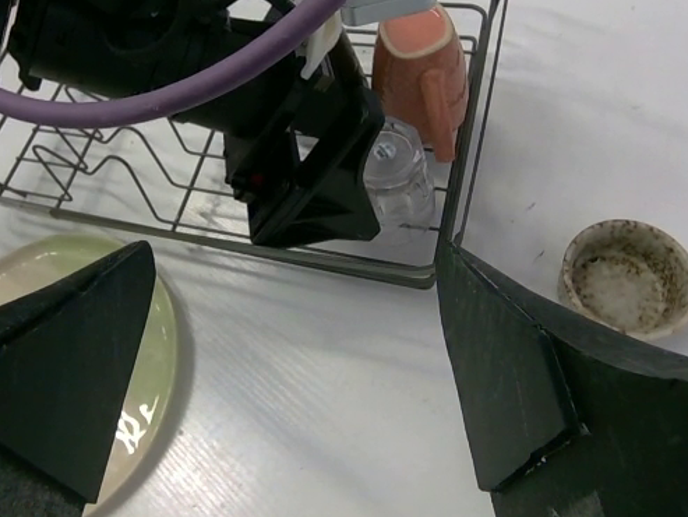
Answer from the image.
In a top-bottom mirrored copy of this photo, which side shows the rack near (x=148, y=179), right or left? left
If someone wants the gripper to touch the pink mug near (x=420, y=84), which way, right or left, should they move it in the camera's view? right
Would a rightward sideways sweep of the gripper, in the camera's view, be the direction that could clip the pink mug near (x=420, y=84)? yes
